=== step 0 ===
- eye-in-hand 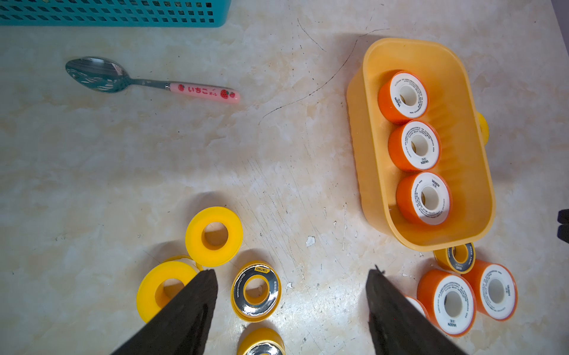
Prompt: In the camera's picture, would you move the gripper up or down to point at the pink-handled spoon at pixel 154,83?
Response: I'd say up.

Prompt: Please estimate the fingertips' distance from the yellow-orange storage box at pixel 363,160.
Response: Around 7.7 inches to the yellow-orange storage box at pixel 363,160.

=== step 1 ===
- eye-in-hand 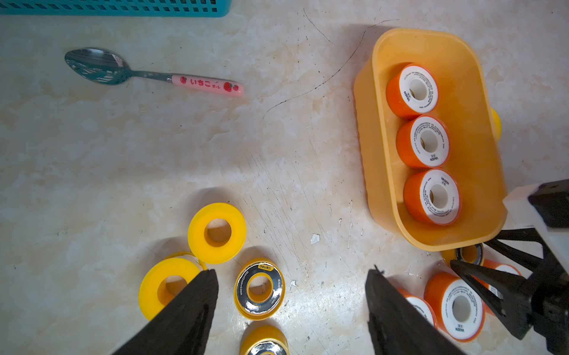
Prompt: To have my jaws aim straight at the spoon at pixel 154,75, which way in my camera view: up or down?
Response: Should be up.

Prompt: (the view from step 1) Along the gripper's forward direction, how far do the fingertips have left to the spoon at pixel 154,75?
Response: Roughly 7.4 inches ahead of the tips.

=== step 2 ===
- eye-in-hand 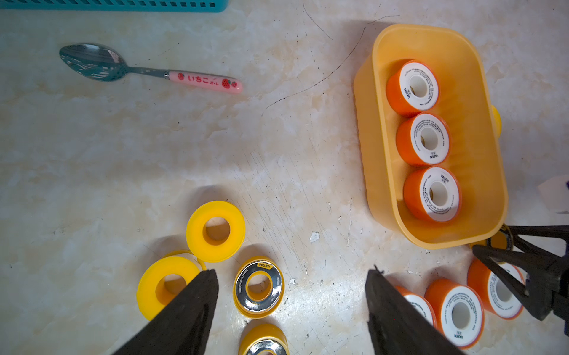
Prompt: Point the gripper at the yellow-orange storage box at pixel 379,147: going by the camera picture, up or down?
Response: Up, as the camera sees it.

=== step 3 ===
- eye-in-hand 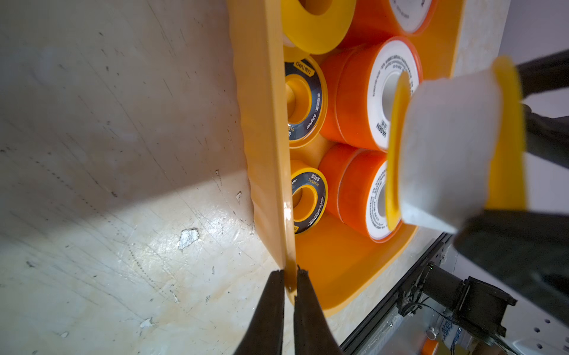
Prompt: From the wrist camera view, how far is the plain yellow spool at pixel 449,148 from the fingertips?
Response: 3.2 inches from the fingertips.

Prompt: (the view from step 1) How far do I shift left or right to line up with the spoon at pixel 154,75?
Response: Roughly 5.9 inches left for the spoon at pixel 154,75.

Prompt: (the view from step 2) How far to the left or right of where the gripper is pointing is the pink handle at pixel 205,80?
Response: Something like 3.7 inches left.

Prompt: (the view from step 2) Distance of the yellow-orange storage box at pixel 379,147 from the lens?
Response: Its depth is about 8.7 inches.

